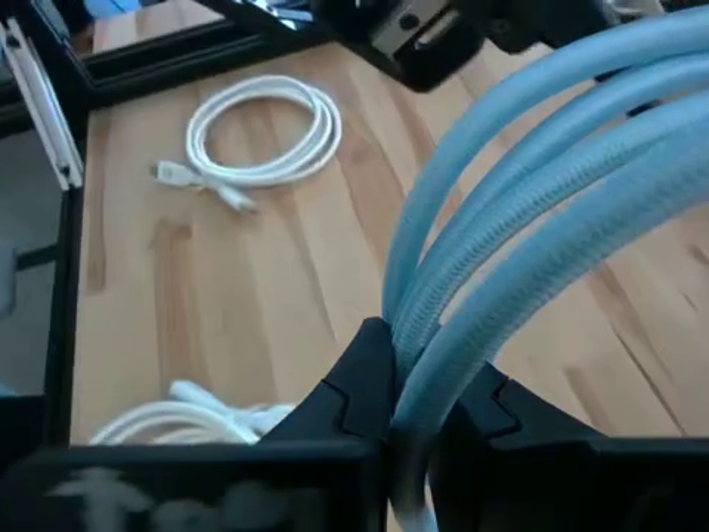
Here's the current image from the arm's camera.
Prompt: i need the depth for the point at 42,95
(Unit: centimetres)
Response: 44.0 cm from the camera.

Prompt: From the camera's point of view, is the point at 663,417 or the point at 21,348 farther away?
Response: The point at 21,348 is deeper.

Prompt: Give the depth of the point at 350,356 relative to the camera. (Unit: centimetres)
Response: Depth: 8.6 cm.

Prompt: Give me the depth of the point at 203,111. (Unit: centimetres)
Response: About 45.7 cm from the camera.

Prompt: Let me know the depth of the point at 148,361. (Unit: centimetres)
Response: 34.2 cm, roughly.

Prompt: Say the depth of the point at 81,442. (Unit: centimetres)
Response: It's roughly 31.6 cm from the lens.

